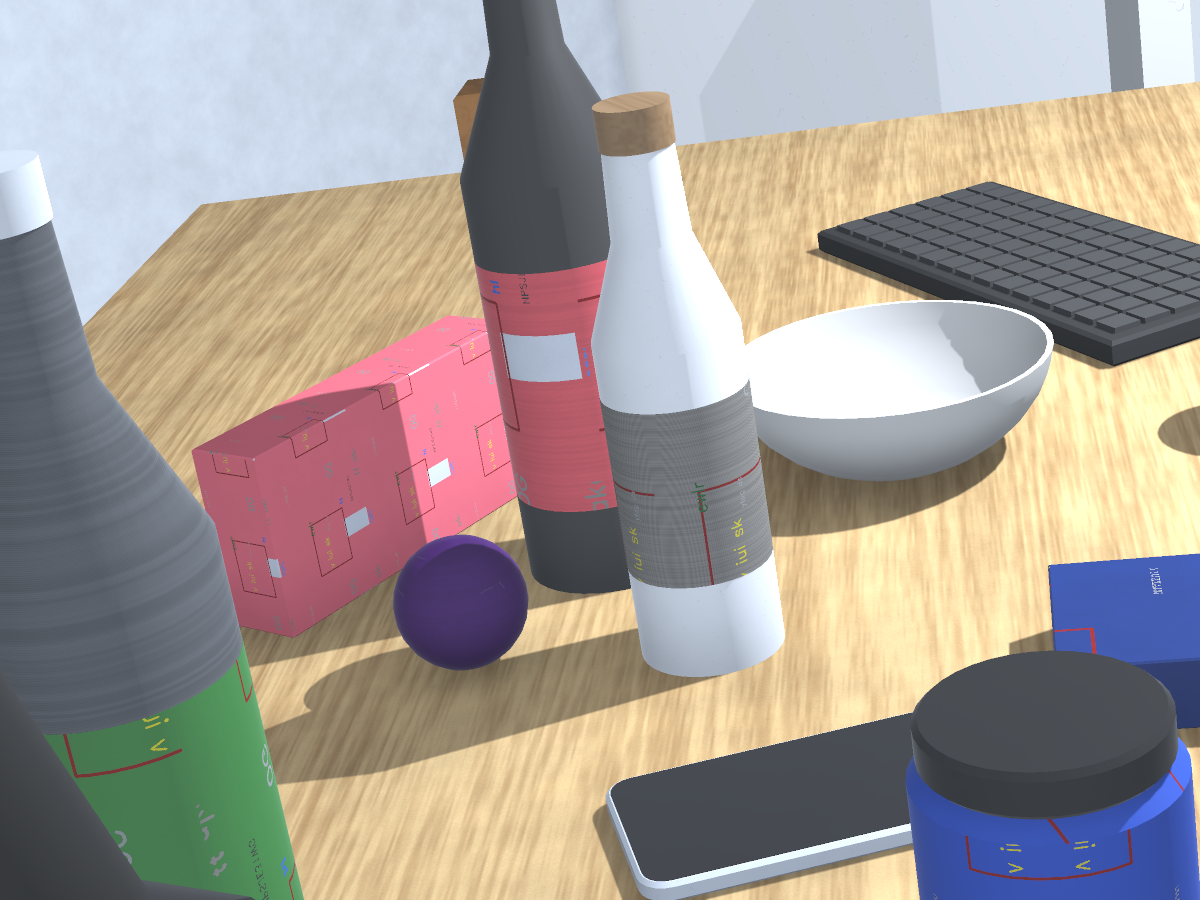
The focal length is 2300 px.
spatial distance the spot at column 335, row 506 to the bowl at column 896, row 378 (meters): 0.304
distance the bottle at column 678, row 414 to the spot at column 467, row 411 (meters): 0.234
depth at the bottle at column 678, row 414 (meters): 0.888
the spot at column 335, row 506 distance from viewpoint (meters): 1.037
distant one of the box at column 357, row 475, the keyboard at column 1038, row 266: keyboard
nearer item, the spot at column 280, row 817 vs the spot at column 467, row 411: spot at column 280, row 817
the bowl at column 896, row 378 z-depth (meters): 1.163
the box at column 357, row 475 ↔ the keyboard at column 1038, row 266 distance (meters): 0.447
